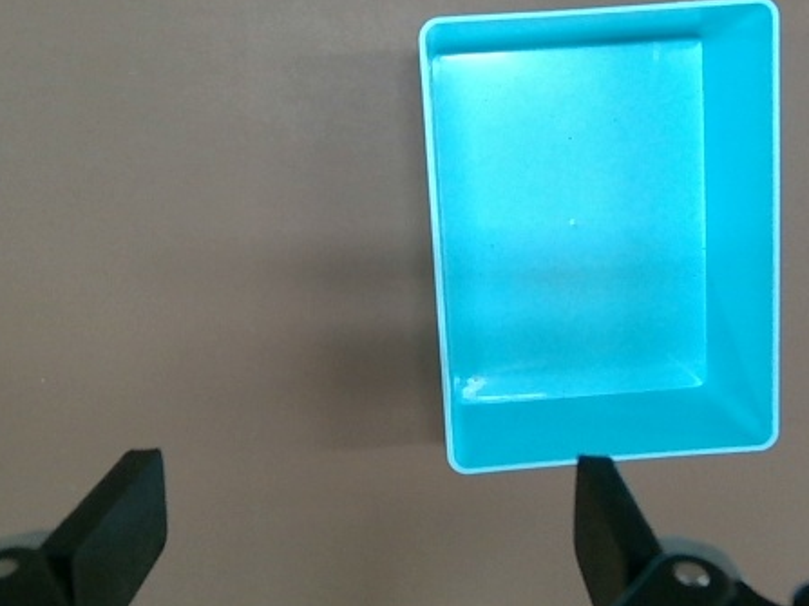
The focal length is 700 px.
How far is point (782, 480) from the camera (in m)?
0.613
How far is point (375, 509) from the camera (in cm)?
61.1
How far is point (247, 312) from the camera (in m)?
0.587
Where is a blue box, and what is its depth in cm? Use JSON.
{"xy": [605, 138], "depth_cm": 57.2}
